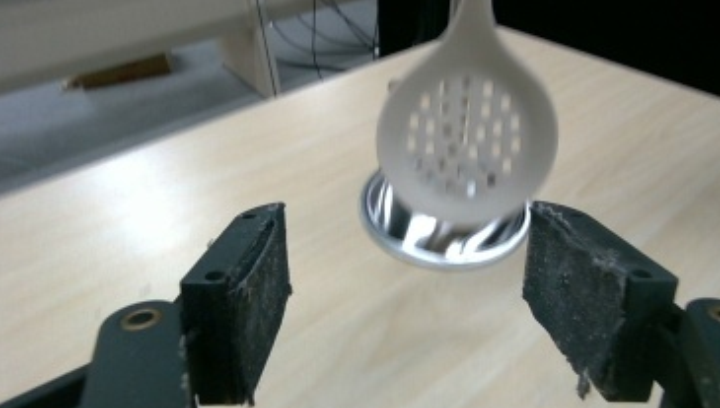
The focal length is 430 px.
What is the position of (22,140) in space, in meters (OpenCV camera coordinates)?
(-1.306, -0.245, 1.692)

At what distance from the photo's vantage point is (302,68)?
2.09 metres

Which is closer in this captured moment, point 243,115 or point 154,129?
point 243,115

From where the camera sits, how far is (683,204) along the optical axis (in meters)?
0.35

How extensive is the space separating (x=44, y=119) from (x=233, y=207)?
6.254 ft

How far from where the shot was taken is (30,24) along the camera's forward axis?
121.4cm

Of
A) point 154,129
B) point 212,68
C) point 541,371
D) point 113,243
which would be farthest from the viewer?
point 212,68

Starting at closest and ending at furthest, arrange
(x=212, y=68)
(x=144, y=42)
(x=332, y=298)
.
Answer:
(x=332, y=298) < (x=144, y=42) < (x=212, y=68)

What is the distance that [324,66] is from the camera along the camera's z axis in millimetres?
2092

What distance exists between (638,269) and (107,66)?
1.64 meters

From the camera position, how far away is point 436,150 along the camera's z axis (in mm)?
269

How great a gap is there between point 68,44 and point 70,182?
1.14 m

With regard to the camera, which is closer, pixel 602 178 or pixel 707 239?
pixel 707 239

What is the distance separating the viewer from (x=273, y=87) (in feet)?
6.04

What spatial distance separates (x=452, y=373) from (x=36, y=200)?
401mm

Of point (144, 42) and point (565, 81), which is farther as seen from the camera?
point (144, 42)

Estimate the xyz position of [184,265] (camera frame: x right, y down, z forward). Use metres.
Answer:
(-0.135, 0.047, 0.335)

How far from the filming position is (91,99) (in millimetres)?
1930

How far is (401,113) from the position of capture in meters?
0.26

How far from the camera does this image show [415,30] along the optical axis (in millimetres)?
1509

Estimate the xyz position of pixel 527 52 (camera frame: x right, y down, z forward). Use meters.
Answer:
(0.238, -0.216, 0.596)

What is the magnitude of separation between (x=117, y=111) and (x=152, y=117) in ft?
0.60

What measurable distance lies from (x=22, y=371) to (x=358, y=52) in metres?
2.11
